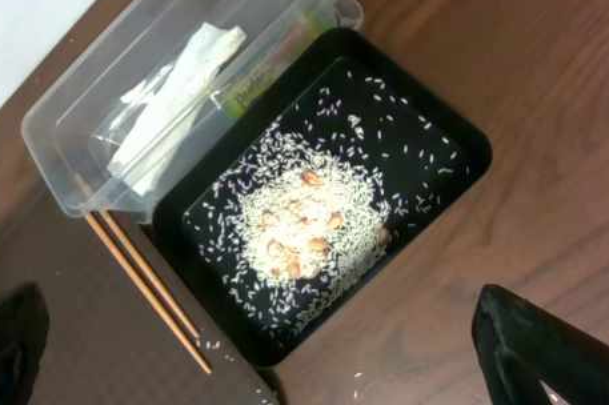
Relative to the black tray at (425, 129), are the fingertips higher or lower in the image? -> In the image, the fingertips appear lower than the black tray at (425, 129).
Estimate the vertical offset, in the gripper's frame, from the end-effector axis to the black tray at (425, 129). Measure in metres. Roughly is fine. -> You'd move 0.06 m down.
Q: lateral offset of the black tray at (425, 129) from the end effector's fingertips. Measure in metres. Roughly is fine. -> 0.15 m to the right or so.
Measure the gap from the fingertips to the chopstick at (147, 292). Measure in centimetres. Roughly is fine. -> 39 cm.
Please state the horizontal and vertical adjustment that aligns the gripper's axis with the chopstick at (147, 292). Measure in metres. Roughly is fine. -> It's 0.11 m to the left and 0.24 m down.
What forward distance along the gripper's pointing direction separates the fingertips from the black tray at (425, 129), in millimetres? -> 294 mm ahead.
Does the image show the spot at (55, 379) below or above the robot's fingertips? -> In the image, the spot at (55, 379) is below the robot's fingertips.
